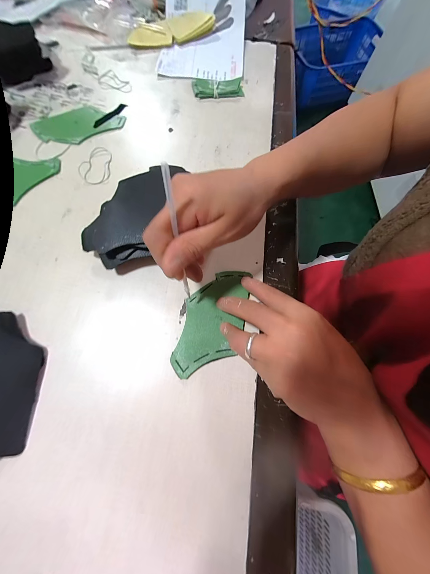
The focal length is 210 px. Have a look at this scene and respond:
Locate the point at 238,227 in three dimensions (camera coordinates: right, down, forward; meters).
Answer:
(0.019, -0.048, 0.170)

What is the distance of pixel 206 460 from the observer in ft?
0.641

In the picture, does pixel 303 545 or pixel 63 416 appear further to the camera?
pixel 303 545

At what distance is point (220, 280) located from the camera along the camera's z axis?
0.246m

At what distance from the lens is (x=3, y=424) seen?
192mm

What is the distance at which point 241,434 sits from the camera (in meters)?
0.202

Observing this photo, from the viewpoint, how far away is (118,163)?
30.0 centimetres

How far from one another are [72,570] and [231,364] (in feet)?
0.666

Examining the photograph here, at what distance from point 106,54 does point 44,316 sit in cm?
46.5

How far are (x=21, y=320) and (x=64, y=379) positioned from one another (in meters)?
0.083

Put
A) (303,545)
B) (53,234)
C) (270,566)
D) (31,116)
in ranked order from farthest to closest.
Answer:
1. (303,545)
2. (31,116)
3. (53,234)
4. (270,566)

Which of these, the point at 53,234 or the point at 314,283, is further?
the point at 314,283

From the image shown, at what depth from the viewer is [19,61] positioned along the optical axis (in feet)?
1.103

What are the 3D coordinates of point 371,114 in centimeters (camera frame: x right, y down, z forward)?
(16.2, -17.8, 21.9)

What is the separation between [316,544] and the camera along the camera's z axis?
0.653 metres

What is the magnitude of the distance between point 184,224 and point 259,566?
0.286 meters

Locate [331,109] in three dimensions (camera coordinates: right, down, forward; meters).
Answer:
(0.730, -1.116, 1.329)

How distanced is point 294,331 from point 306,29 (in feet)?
6.638

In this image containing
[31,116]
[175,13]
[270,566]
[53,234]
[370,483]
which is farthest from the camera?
[175,13]

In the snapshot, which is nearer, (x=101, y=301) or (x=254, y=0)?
(x=101, y=301)

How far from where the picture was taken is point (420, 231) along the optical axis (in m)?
0.148

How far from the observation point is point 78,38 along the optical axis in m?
0.390

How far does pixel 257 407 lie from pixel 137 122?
1.391ft
